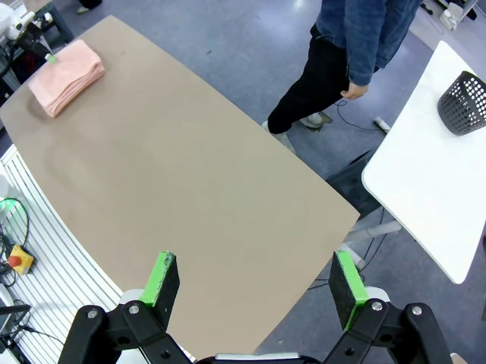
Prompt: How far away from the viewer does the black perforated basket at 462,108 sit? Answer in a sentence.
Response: I'd estimate 0.784 m.

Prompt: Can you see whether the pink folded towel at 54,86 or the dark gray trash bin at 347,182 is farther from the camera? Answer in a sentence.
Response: I think the dark gray trash bin.

